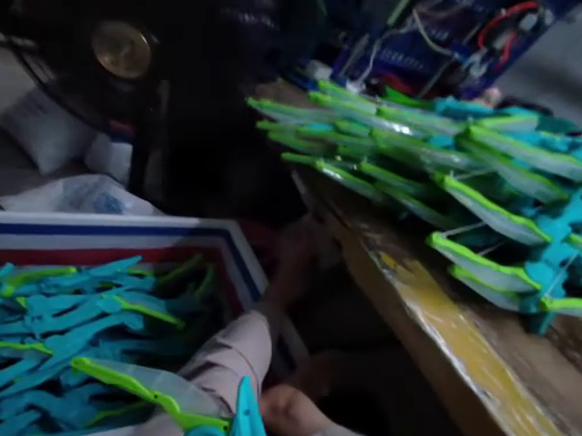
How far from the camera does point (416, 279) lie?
545 millimetres

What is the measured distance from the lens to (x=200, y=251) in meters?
1.044

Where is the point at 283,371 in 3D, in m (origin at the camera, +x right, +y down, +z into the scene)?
(-0.012, 0.406, 0.651)

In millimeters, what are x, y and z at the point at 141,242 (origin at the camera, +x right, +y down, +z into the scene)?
(-380, 80, 883)

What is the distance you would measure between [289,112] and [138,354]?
2.605 ft

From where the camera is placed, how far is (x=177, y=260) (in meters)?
0.971

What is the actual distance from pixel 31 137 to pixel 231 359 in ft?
5.097

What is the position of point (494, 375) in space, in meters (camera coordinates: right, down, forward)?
(0.245, 0.252, 0.416)

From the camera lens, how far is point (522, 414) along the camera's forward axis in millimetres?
375

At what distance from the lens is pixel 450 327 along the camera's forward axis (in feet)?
1.530

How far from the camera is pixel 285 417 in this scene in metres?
0.442

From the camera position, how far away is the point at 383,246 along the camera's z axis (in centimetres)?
59.4

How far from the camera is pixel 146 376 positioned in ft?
0.940

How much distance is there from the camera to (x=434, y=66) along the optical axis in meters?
1.595

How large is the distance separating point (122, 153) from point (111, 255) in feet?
2.106
